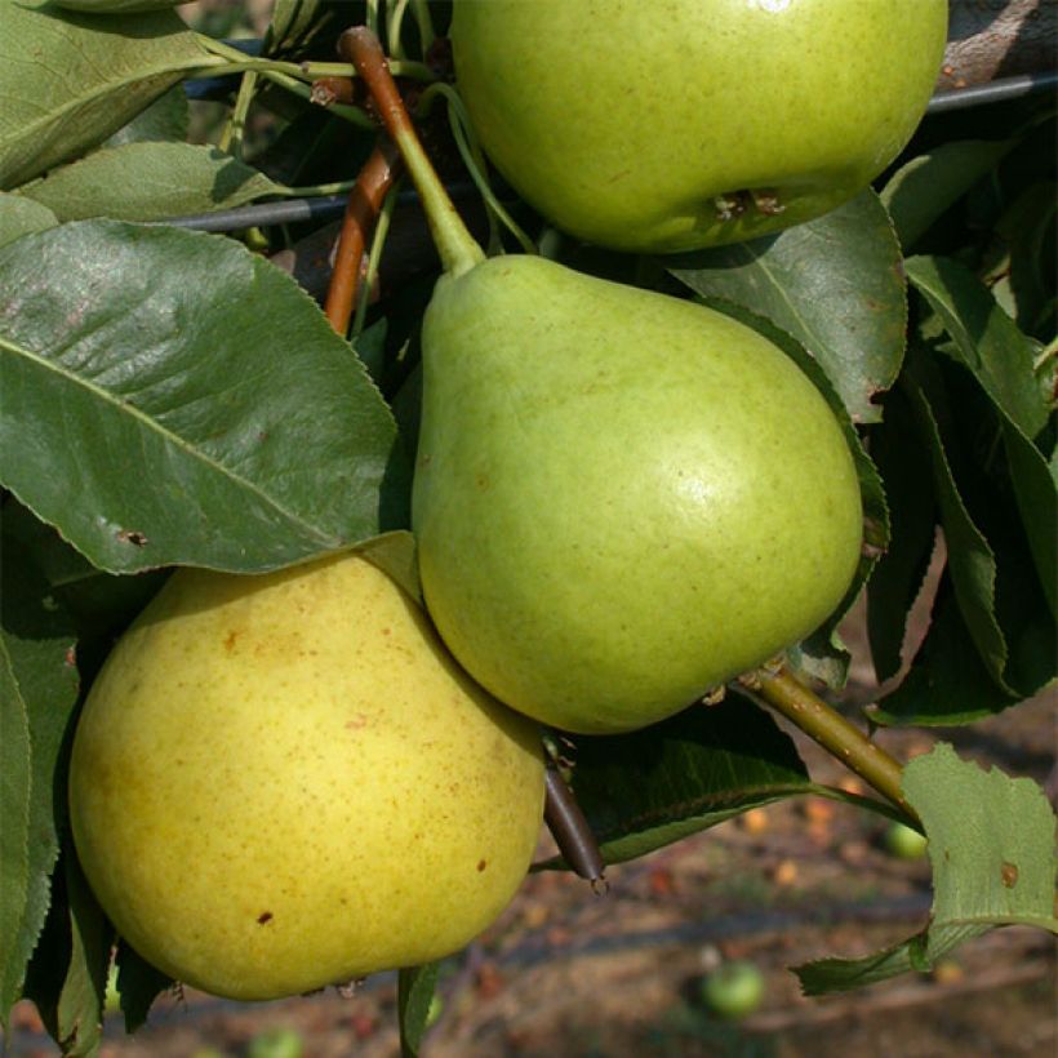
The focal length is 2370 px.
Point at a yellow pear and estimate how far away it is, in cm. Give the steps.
Pixel: (298, 782)
Endpoints: (78, 743), (538, 828)
Apparent size = sqrt((538 - 78)^2 + (828 - 743)^2) = 468 px
Real size ≈ 7.1 cm
Depth = focal length * real size / apparent size = 2370 * 7.1 / 468 = 36.0 cm
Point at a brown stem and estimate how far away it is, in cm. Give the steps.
Pixel: (358, 232)
Endpoints: (332, 325), (386, 139)
Apparent size = sqrt((386 - 332)^2 + (325 - 139)^2) = 194 px
Real size ≈ 3.1 cm
Depth = focal length * real size / apparent size = 2370 * 3.1 / 194 = 37.9 cm
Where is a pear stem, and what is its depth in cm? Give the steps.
Pixel: (410, 150)
Endpoints: (351, 29), (467, 269)
Apparent size = sqrt((467 - 351)^2 + (269 - 29)^2) = 267 px
Real size ≈ 4.2 cm
Depth = focal length * real size / apparent size = 2370 * 4.2 / 267 = 37.3 cm
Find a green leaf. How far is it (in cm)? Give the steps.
Pixel: (963, 543)
Endpoints: (914, 378), (1009, 693)
Apparent size = sqrt((1009 - 914)^2 + (693 - 378)^2) = 329 px
Real size ≈ 5.5 cm
Depth = focal length * real size / apparent size = 2370 * 5.5 / 329 = 39.6 cm
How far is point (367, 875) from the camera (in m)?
0.354
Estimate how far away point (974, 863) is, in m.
0.385
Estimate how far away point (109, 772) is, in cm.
35.9
